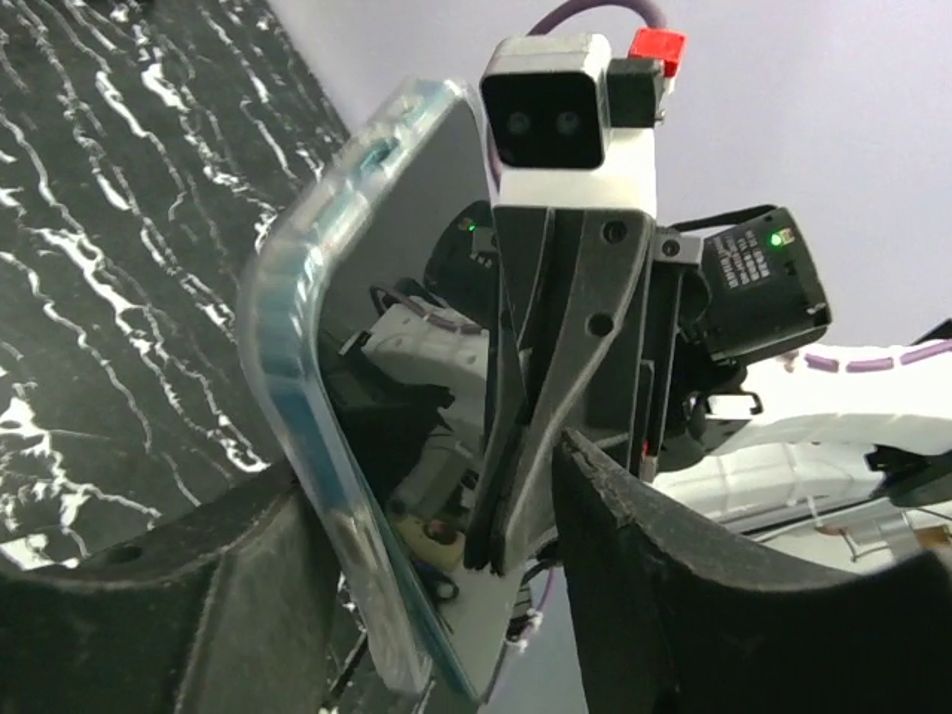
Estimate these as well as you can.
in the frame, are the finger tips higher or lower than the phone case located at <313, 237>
lower
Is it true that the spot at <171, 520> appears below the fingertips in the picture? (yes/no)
yes
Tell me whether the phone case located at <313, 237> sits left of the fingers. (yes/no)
yes
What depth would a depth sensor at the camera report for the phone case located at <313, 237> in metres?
0.087 meters
